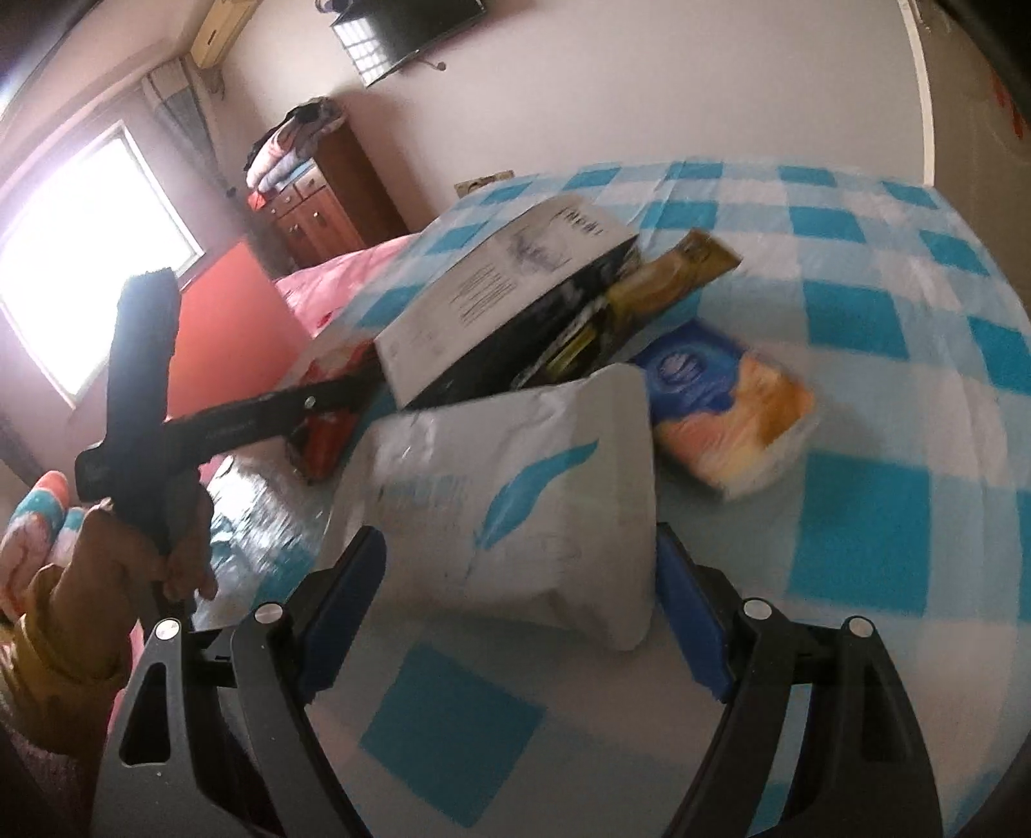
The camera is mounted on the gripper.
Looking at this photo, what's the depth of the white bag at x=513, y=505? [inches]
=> Its depth is about 5.0 inches.
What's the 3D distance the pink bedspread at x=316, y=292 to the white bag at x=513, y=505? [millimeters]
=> It comes to 921 millimeters.
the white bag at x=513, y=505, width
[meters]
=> I'd estimate 0.078 meters.
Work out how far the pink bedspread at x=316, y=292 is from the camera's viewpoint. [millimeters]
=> Around 828 millimeters.
